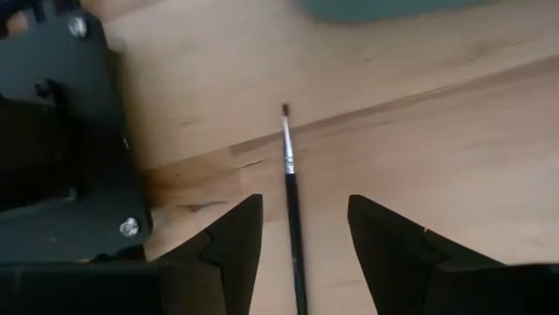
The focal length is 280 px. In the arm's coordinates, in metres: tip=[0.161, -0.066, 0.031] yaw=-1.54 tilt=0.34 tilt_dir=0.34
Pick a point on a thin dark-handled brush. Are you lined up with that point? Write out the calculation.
Thin dark-handled brush: at (290, 187)
Spot straight below the gripper: (309, 193)
Offset right in the image ~ -0.011 m
Offset up in the image ~ 0.003 m
Image right, in the arm's axes = (cos(yaw), sin(yaw)) = (cos(-1.54), sin(-1.54)) = (0.031, -1.000)
Image up, in the arm's axes = (-sin(yaw), cos(yaw)) = (1.000, 0.031)
Move = offset right * image right + offset up * image up = -0.011 * (0.031, -1.000) + 0.003 * (1.000, 0.031) = (0.003, 0.011) m
New position = tip + move = (0.161, -0.066) + (0.003, 0.011) = (0.164, -0.055) m
Distance to move = sqrt(0.003**2 + 0.011**2) = 0.011 m
Lined up (within 0.02 m)? 0.011 < 0.02, so yes
